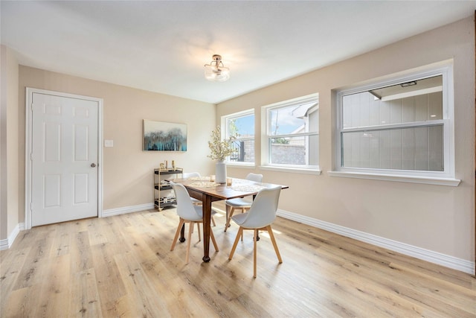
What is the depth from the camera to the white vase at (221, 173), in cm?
271.5
